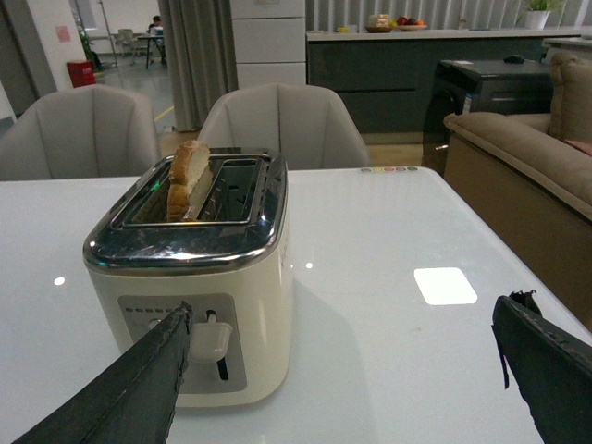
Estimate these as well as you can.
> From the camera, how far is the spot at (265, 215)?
roughly 29.8 cm
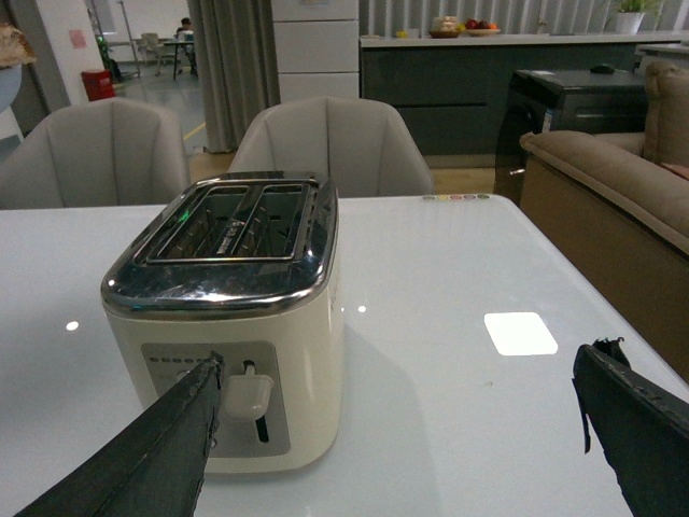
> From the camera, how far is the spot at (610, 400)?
roughly 8.6 cm
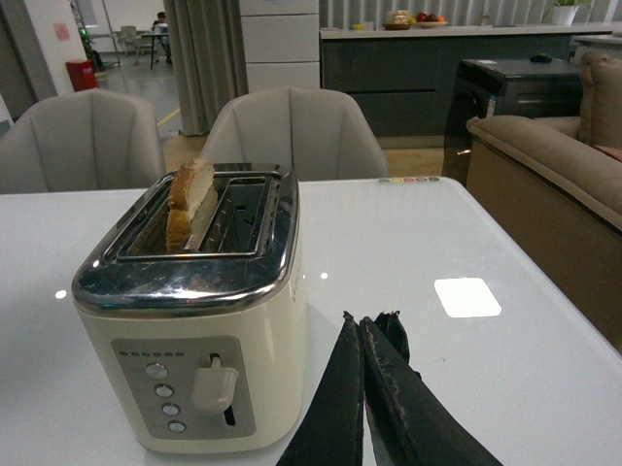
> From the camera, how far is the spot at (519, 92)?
roughly 165.5 cm
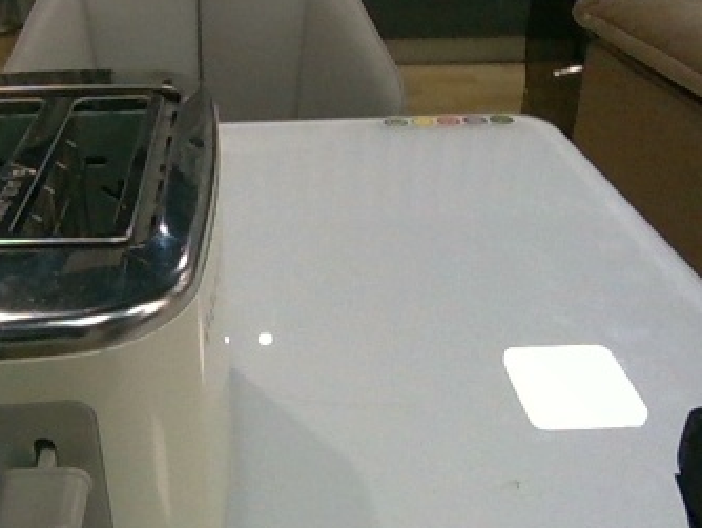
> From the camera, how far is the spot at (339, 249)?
roughly 66.1 cm
